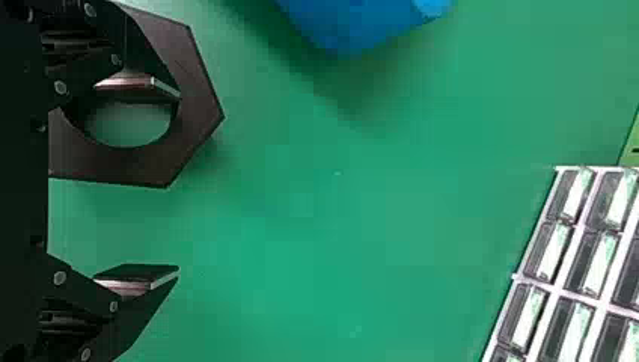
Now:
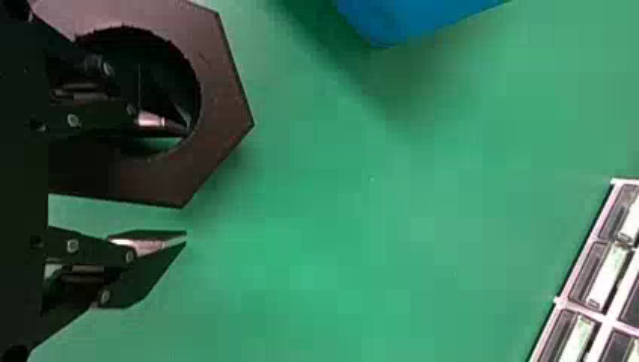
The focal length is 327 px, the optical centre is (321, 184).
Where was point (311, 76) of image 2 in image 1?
[276, 82]
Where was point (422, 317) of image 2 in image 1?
[390, 295]
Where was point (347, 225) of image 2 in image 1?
[315, 212]
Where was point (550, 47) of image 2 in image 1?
[490, 52]
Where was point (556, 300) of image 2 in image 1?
[514, 277]
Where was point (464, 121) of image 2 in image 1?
[417, 118]
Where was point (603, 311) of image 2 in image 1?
[551, 282]
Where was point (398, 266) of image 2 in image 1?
[365, 248]
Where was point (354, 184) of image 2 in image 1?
[320, 176]
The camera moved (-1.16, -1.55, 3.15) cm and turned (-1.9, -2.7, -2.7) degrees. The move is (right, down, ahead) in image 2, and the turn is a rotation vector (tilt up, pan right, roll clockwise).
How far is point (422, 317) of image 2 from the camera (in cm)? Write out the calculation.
Match in image 1: (390, 295)
Lens distortion: small
Corrected for the turn = (390, 295) rotated by (1.9, 2.7, 2.7) degrees = (400, 288)
Disparity in y = 288 - 317 = -29 px
Pixels from centre = 288 - 184 = 104 px
Depth = (focal length * move down - pixels from centre * move ahead) / disparity = (327 * (-1.55) - 104 * 3.15) / (-29) = (-506.85 - 327.6) / (-29) = -834.45 / (-29) = 28.8 cm
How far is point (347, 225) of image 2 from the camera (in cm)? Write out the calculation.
Match in image 1: (315, 212)
Lens distortion: small
Corrected for the turn = (315, 212) rotated by (1.9, 2.7, 2.7) degrees = (329, 201)
Disparity in y = 201 - 225 = -24 px
Pixels from centre = 201 - 184 = 17 px
Depth = (focal length * move down - pixels from centre * move ahead) / disparity = (327 * (-1.55) - 17 * 3.15) / (-24) = (-506.85 - 53.55) / (-24) = -560.4 / (-24) = 23.3 cm
